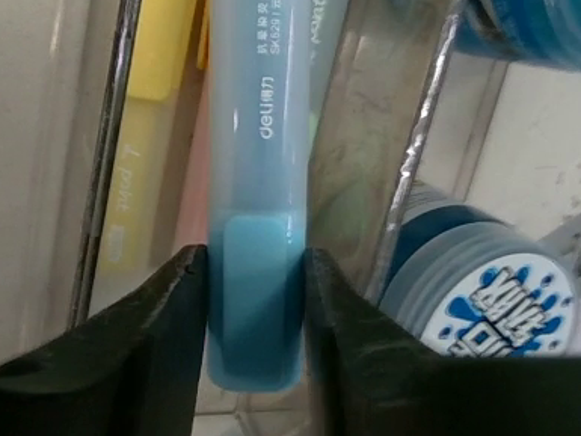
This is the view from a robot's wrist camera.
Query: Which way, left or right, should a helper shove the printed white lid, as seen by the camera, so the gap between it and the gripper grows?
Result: right
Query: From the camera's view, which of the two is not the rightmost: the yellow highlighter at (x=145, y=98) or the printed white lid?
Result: the yellow highlighter
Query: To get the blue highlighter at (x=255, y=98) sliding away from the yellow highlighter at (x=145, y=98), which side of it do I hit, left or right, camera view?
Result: left
